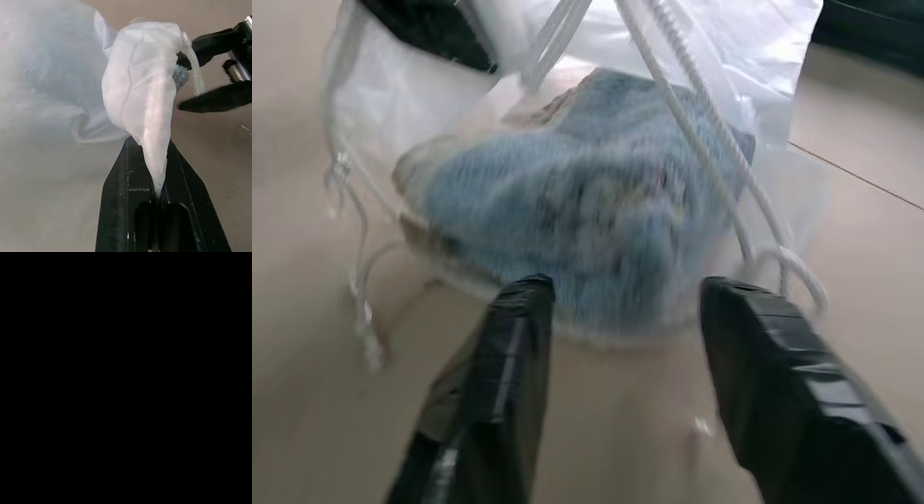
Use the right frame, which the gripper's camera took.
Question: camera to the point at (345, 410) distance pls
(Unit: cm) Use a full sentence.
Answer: From the lens, the point at (345, 410) is about 14.9 cm away.

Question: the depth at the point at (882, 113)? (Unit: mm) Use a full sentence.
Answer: The point at (882, 113) sits 263 mm from the camera.

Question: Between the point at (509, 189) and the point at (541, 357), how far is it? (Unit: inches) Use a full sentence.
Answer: Measured point to point, the point at (541, 357) and the point at (509, 189) are 2.2 in apart.

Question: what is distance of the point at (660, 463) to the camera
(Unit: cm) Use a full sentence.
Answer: The z-distance from the camera to the point at (660, 463) is 12.2 cm.

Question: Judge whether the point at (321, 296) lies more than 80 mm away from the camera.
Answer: yes

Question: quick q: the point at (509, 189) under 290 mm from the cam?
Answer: yes

